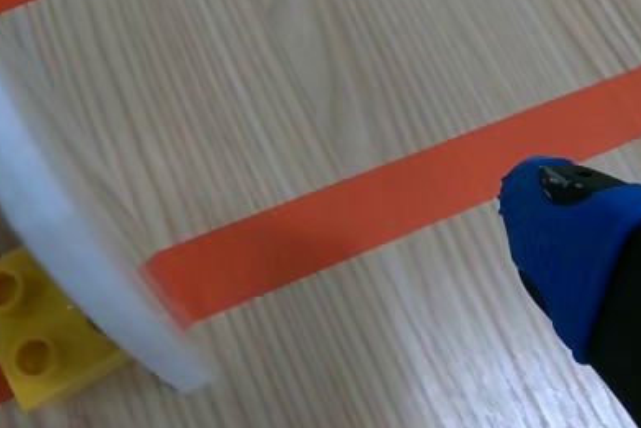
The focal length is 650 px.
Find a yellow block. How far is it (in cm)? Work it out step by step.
Location: (51, 353)
Edges: (10, 255), (77, 390)
Apparent size = √((77 − 10)² + (390 − 255)²) = 151 px
True size ≈ 3.4 cm
Distance = focal length × true size ÷ apparent size = 650 × 3.4 ÷ 151 = 14.6 cm
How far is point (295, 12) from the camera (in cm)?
20.0
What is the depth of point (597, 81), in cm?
20.1
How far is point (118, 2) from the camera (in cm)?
19.6
